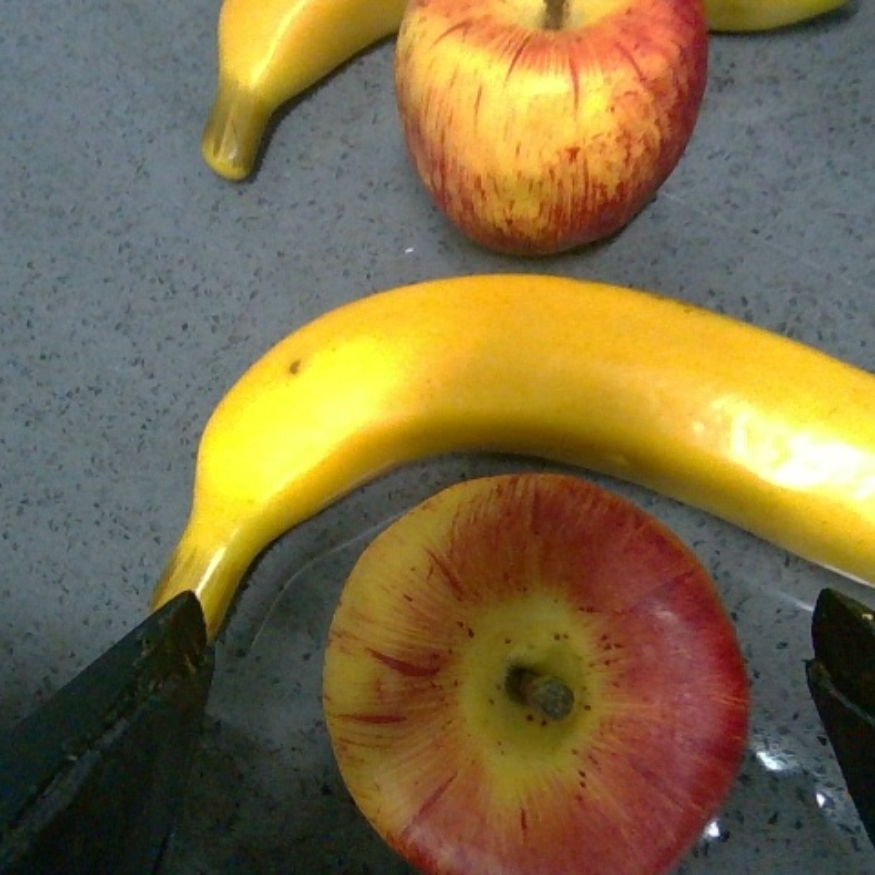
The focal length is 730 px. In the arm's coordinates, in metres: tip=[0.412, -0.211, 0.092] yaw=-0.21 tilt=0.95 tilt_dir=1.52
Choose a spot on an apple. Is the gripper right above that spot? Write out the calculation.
Apple: pixel (536, 691)
Where the gripper would land: (499, 612)
Gap right in the picture ~ 0.004 m
Gap up in the picture ~ -0.011 m
Picture right, in the arm's axes = (cos(yaw), sin(yaw)) = (cos(-0.21), sin(-0.21)) = (0.978, -0.208)
Picture up, in the arm's axes = (-sin(yaw), cos(yaw)) = (0.208, 0.978)
Move = gap right * picture right + gap up * picture up = 0.004 * (0.978, -0.208) + (-0.011) * (0.208, 0.978) = (0.002, -0.012) m
Goal = tip + move = (0.412, -0.211) + (0.002, -0.012) = (0.414, -0.223) m
Distance to move = sqrt(0.002**2 + (-0.012)**2) = 0.012 m
Lined up (within 0.02 m)? 0.012 < 0.02, so yes
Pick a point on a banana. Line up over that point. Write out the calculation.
Banana: pixel (679, 400)
Where the gripper would land: (499, 612)
Gap right in the picture ~ 0.033 m
Gap up in the picture ~ 0.045 m
Picture right, in the arm's axes = (cos(yaw), sin(yaw)) = (cos(-0.21), sin(-0.21)) = (0.978, -0.208)
Picture up, in the arm's axes = (-sin(yaw), cos(yaw)) = (0.208, 0.978)
Move = gap right * picture right + gap up * picture up = 0.033 * (0.978, -0.208) + 0.045 * (0.208, 0.978) = (0.042, 0.037) m
Goal = tip + move = (0.412, -0.211) + (0.042, 0.037) = (0.454, -0.174) m
Distance to move = sqrt(0.042**2 + 0.037**2) = 0.056 m
Lined up before moving (within 0.02 m)? 0.056 >= 0.02, so no
